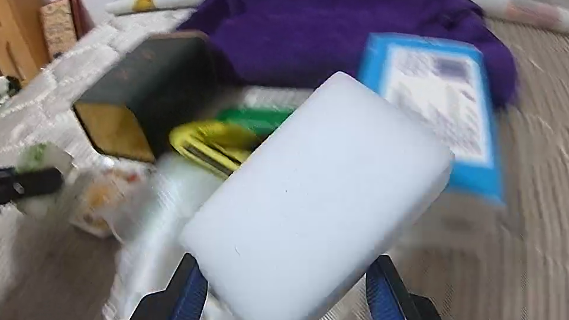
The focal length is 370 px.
How long would a straight line from the white sponge block at (324, 197) to the purple cloth at (281, 35) be, in millimeters? Tell me briefly.
approx 349 mm
Along whichever side is longest, how long is the white sponge block, in millimeters? Tell me briefly.
around 82 mm
Is the white sponge block nearer to the camera than the purple cloth at (281, 35), or the other way round? Answer in a sentence.
Pretty sure it's the white sponge block.
